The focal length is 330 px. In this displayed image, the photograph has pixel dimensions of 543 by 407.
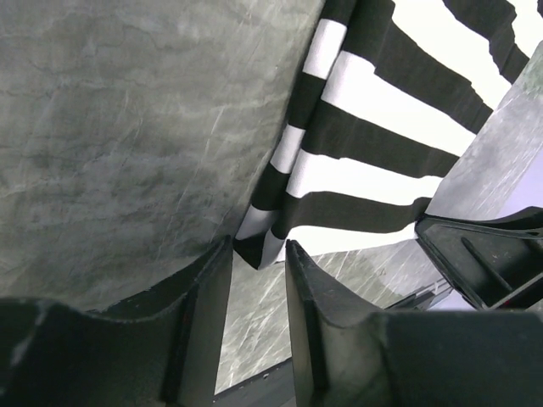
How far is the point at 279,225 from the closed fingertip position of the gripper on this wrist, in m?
0.014

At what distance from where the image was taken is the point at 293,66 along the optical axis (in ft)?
0.410

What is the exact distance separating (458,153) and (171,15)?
0.221 metres

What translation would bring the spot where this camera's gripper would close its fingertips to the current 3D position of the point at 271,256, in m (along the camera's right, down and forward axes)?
(0.006, 0.006, 0.005)

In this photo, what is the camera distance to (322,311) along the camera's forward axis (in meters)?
0.070

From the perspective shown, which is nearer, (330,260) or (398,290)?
(330,260)

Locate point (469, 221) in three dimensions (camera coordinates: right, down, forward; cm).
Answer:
(15.9, 1.3, 26.2)

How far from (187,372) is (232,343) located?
141 mm

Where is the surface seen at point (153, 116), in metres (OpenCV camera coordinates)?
(-0.035, -0.027, 0.100)

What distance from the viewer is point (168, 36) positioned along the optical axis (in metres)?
0.091

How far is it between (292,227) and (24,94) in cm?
10.7

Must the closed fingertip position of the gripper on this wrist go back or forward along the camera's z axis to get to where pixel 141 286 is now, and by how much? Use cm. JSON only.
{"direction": "back", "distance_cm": 1.8}

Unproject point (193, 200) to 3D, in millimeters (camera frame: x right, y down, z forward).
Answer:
(-29, -2, 126)

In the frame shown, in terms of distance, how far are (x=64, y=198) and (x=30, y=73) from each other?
35 mm

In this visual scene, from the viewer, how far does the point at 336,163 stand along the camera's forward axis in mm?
152

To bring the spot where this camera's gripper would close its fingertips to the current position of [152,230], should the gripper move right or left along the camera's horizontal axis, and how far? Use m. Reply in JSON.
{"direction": "left", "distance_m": 0.037}

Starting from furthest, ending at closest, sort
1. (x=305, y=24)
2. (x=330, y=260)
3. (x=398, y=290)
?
(x=398, y=290)
(x=330, y=260)
(x=305, y=24)

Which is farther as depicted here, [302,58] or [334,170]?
[334,170]

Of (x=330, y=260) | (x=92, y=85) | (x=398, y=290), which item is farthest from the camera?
(x=398, y=290)

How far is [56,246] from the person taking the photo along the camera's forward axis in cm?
10.0

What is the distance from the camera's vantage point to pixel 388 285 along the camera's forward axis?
0.365 metres

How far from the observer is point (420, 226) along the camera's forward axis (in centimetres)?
25.4

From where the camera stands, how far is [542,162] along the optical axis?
23.01 inches

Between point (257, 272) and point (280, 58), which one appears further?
point (257, 272)

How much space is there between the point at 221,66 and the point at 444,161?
7.19 inches

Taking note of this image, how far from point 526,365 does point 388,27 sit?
0.417 feet

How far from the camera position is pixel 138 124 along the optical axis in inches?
3.85
